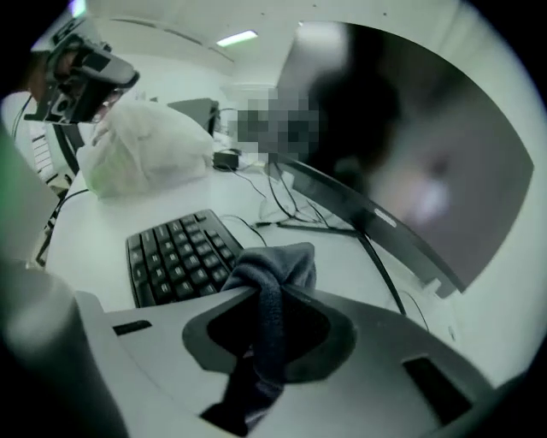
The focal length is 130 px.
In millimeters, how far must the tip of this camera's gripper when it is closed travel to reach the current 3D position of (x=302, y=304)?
42

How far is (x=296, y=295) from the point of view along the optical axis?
0.081 metres

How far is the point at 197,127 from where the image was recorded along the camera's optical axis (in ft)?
0.820

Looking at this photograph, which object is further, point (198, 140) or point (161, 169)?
point (198, 140)

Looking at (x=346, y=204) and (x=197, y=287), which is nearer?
(x=197, y=287)

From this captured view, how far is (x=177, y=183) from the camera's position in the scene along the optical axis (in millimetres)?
255

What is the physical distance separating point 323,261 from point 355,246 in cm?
12.6

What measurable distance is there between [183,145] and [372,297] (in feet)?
1.570

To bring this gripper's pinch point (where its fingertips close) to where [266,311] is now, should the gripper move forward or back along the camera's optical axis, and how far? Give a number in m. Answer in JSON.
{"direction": "back", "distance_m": 0.018}

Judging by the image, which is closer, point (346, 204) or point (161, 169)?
point (161, 169)

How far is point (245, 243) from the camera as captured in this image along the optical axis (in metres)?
0.199

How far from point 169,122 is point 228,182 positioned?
0.670 ft

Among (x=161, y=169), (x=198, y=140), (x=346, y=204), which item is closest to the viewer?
(x=161, y=169)

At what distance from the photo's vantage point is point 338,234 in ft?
0.985

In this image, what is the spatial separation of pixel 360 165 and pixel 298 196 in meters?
0.224

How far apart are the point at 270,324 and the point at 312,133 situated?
0.939 ft

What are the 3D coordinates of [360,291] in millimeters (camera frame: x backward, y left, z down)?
(-185, -150, 123)

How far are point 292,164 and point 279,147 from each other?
0.048 m

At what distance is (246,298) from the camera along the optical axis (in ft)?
0.257

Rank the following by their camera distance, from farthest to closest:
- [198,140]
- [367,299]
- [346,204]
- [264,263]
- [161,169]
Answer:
[346,204]
[198,140]
[161,169]
[367,299]
[264,263]

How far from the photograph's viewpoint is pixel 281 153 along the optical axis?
25.6cm

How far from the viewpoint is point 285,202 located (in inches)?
13.65

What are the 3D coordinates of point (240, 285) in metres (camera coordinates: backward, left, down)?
(-0.098, 0.028, 0.053)

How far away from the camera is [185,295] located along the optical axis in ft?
0.360

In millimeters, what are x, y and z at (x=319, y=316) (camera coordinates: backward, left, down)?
(-60, -25, 53)

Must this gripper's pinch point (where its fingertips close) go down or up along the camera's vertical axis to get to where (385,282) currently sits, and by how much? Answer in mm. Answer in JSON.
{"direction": "down", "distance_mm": 82}

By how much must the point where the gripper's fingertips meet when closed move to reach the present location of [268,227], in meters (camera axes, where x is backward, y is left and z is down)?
(-0.138, 0.004, -0.040)
